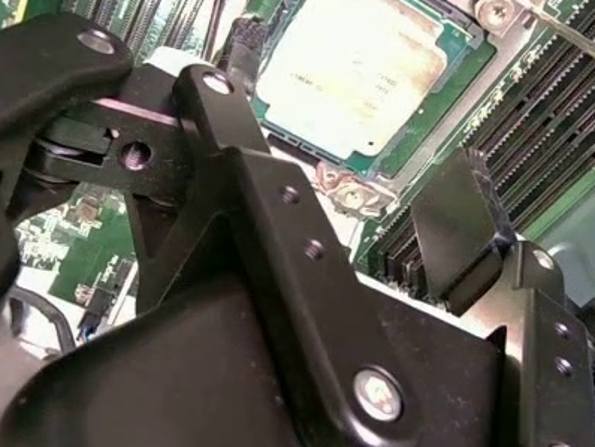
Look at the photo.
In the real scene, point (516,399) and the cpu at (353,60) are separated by 10.8cm, point to point.
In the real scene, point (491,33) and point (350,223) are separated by 7.7cm, point to point.
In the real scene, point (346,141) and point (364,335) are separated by 11.2cm, point to point.
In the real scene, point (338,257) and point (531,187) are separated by 13.0cm, point to point.
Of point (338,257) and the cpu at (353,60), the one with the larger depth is the cpu at (353,60).
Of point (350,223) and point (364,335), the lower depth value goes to point (364,335).
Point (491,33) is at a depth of 16.2cm.
